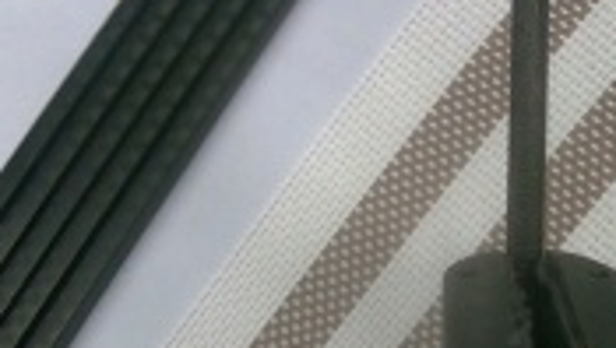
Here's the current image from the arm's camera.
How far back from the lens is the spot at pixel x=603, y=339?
Depth: 0.076 metres.
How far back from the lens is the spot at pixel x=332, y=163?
Depth: 0.146 metres.
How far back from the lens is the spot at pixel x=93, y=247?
Depth: 0.157 metres.
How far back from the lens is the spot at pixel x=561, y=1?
Depth: 0.134 metres.
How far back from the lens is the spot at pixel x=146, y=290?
Depth: 0.157 metres.
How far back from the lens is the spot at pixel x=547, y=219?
Depth: 0.130 metres.
